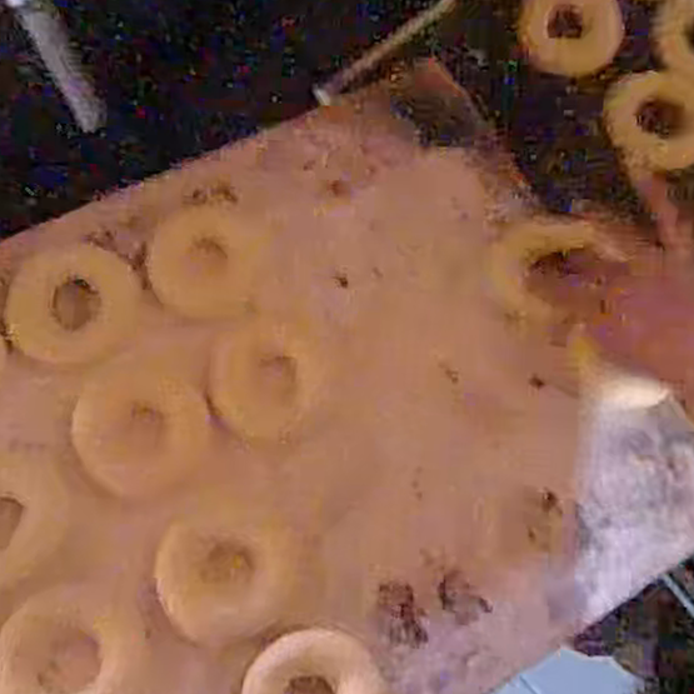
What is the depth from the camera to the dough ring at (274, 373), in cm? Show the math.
Edge pixels: (268, 318), (268, 441)
Actual size across the view ≈ 8.6 cm
Size in pixels = 441 − 318 = 123 px
Focal length ≈ 930 px
Distance from the camera = focal length × actual size ÷ size in pixels = 930 × 8.6 ÷ 123 = 65.0 cm
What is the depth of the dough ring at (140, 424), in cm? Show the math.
Edge pixels: (70, 432), (210, 432)
Actual size across the view ≈ 9.3 cm
Size in pixels = 210 − 70 = 140 px
Distance from the camera = focal length × actual size ÷ size in pixels = 930 × 9.3 ÷ 140 = 61.8 cm
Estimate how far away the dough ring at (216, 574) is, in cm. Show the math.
Edge pixels: (153, 574), (296, 574)
Actual size across the view ≈ 9.2 cm
Size in pixels = 296 − 153 = 143 px
Distance from the camera = focal length × actual size ÷ size in pixels = 930 × 9.2 ÷ 143 = 59.8 cm
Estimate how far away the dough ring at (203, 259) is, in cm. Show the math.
Edge pixels: (204, 203), (204, 318)
Actual size across the view ≈ 8.4 cm
Size in pixels = 318 − 203 = 115 px
Distance from the camera = focal length × actual size ÷ size in pixels = 930 × 8.4 ÷ 115 = 67.9 cm
